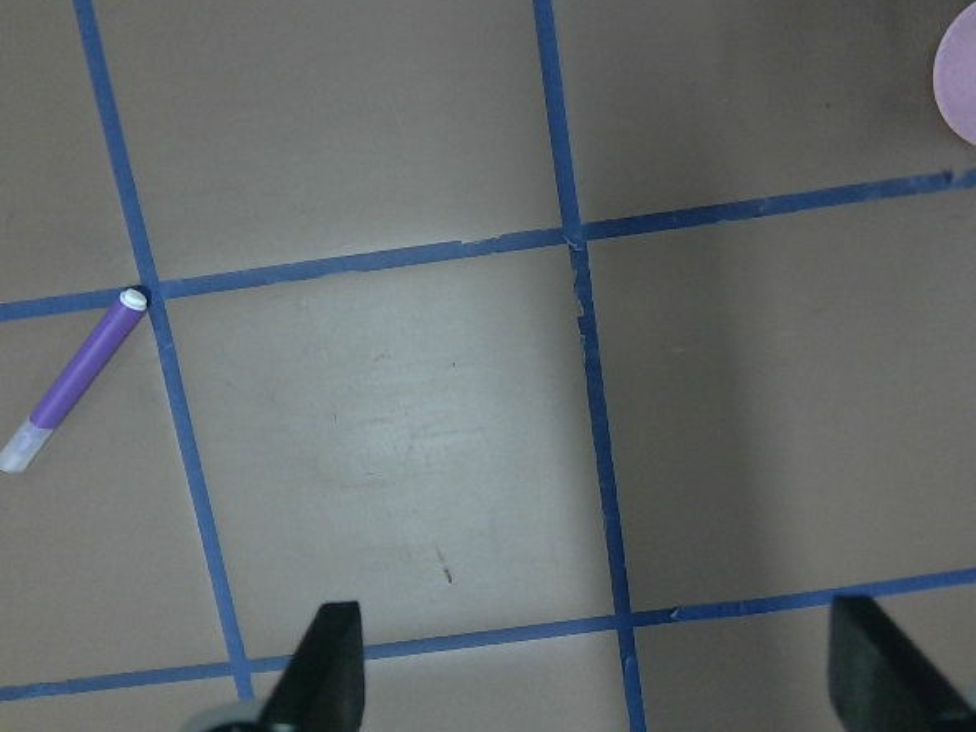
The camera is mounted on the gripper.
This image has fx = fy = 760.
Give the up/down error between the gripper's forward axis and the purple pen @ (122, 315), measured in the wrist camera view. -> Up 4.1 centimeters.
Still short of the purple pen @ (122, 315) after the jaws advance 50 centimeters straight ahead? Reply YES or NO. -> NO.
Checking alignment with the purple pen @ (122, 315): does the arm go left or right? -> Left.
